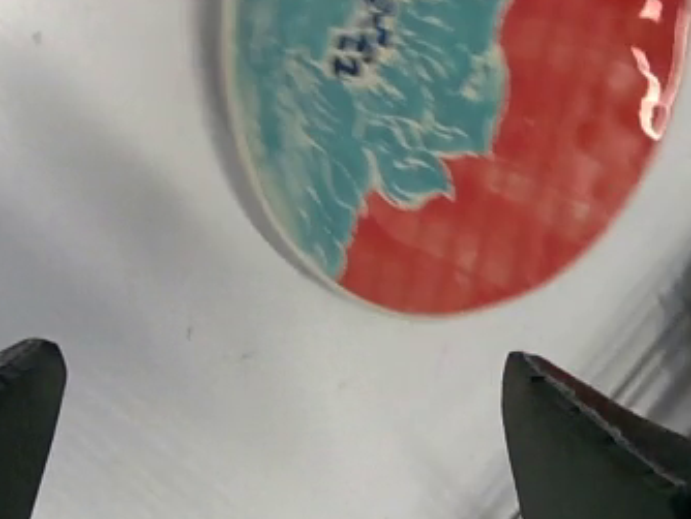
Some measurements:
I need the actual distance from the teal flower at (x=458, y=32) to the point at (x=381, y=50), not the on-screen one.
a) 3.6 centimetres b) 2.5 centimetres
a
Tell me the distance from the camera to the teal flower at (x=458, y=32).
a) 32.1 centimetres b) 226.1 centimetres c) 61.5 centimetres d) 117.9 centimetres
a
Which is further into the scene, the point at (x=73, y=116) or the point at (x=181, y=404)?
a) the point at (x=73, y=116) b) the point at (x=181, y=404)
b
Is the point at (x=317, y=453) or the point at (x=654, y=466) the nearer one?
a) the point at (x=317, y=453) b) the point at (x=654, y=466)
b
